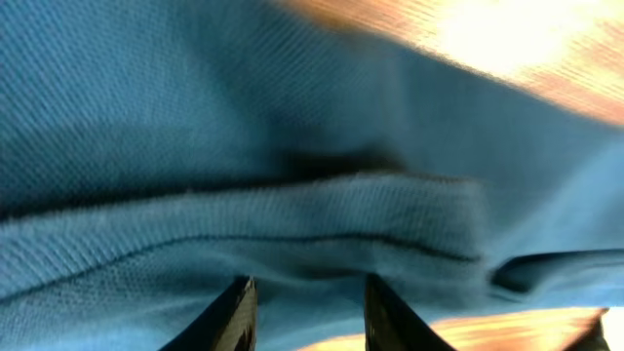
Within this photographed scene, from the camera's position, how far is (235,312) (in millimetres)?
71

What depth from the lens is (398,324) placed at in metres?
0.07
